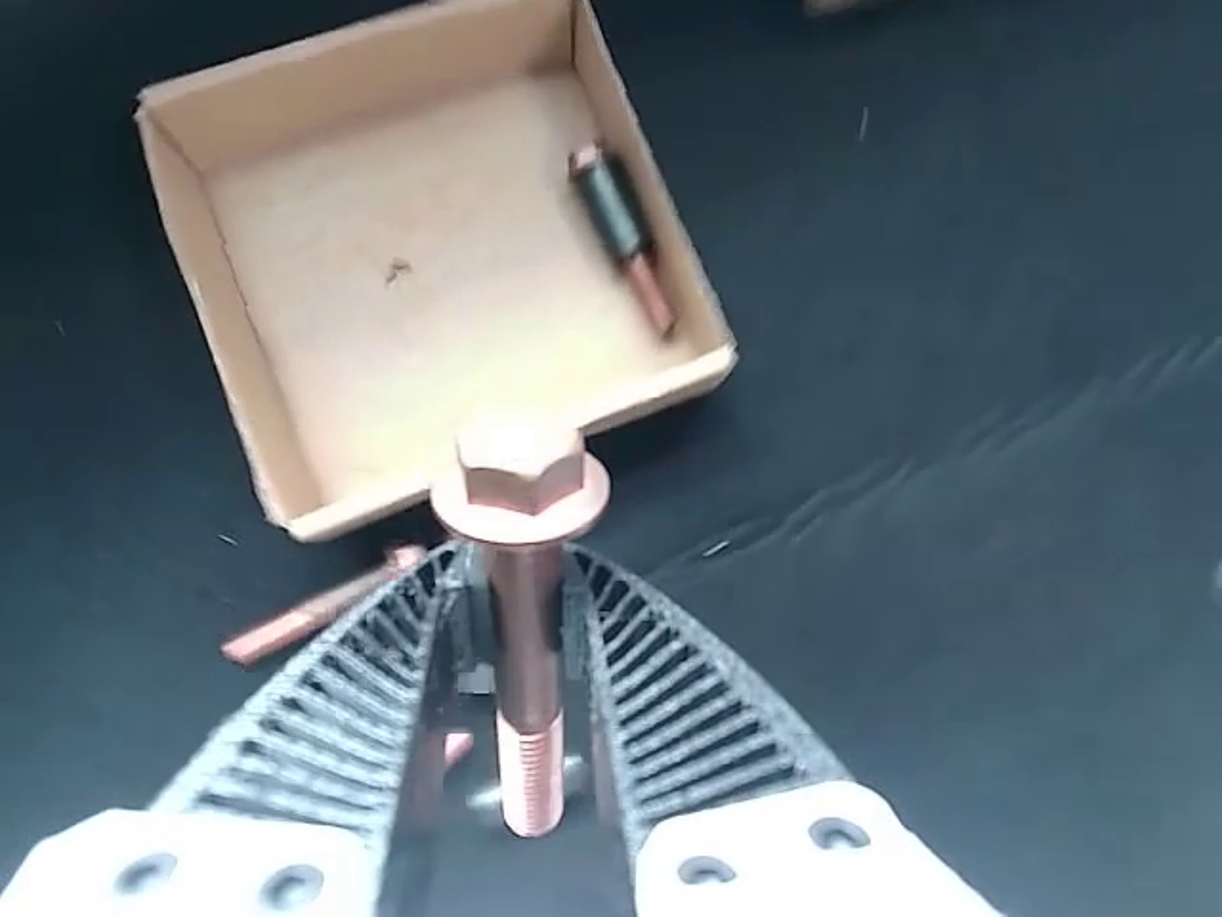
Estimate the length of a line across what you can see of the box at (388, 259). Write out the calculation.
True size ≈ 16.8 cm
Edges: (202, 325), (658, 166)
Size in the image = √((658 − 202)² + (325 − 166)²) = 483 px
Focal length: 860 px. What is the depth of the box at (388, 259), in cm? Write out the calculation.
Depth = focal length × true size ÷ size in the image = 860 × 16.8 ÷ 483 = 29.9 cm
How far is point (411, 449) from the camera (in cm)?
32.7
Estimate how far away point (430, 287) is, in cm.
34.1
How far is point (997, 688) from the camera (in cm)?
31.4
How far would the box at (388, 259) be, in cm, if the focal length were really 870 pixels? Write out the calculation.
Depth = focal length × true size ÷ size in the image = 870 × 16.8 ÷ 483 = 30.3 cm
